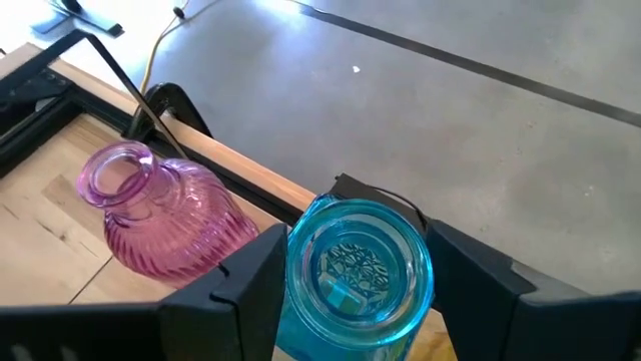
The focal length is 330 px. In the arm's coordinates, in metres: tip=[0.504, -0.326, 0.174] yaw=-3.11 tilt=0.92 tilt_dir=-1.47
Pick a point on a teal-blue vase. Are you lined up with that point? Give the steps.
Teal-blue vase: at (358, 270)
Going straight down, the gripper lands at: (358, 236)
Offset right in the image ≈ 0.000 m
Offset up in the image ≈ -0.011 m
Image right, in the arm's axes = (cos(yaw), sin(yaw)) = (cos(-3.11), sin(-3.11)) = (-1.000, -0.032)
Image up, in the arm's axes = (-sin(yaw), cos(yaw)) = (0.032, -1.000)
Move = offset right × image right + offset up × image up = 0.000 × (-1.000, -0.032) + (-0.011) × (0.032, -1.000) = (0.000, 0.011) m
Target = tip + move = (0.504, -0.326) + (0.000, 0.011) = (0.504, -0.315) m
Distance to move = √(0.000² + 0.011²) = 0.011 m
Lined up (within 0.02 m)? 0.011 < 0.02, so yes
